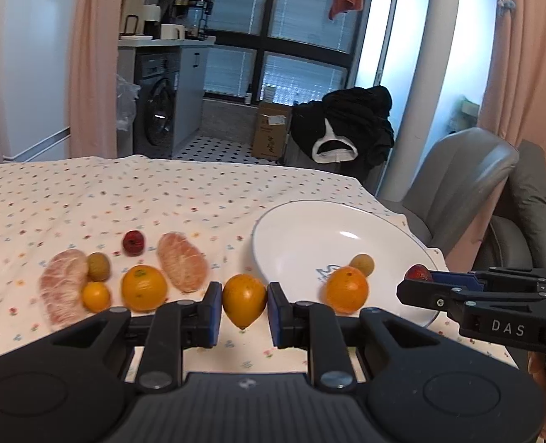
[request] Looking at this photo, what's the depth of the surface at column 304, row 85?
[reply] Roughly 258.9 cm.
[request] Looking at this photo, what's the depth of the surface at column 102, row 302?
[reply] Roughly 21.4 cm.
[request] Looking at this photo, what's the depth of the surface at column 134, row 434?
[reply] Roughly 4.1 cm.
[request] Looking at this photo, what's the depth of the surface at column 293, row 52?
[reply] Roughly 239.8 cm.
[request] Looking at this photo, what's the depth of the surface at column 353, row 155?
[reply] Roughly 116.6 cm.
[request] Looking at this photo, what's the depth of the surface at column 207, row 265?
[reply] Roughly 29.5 cm.
